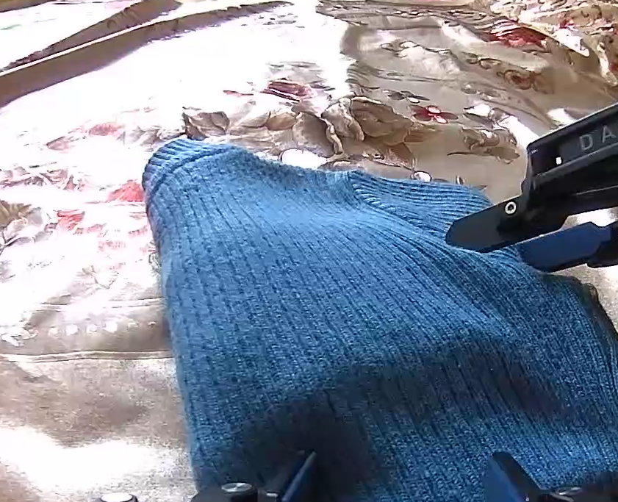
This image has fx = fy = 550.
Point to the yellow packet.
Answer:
I can't answer that: there isn't a yellow packet in the photo.
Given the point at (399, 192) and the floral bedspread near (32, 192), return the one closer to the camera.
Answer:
It's the point at (399, 192).
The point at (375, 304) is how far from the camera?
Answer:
Depth: 199 millimeters.
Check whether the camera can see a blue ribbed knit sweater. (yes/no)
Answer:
Yes.
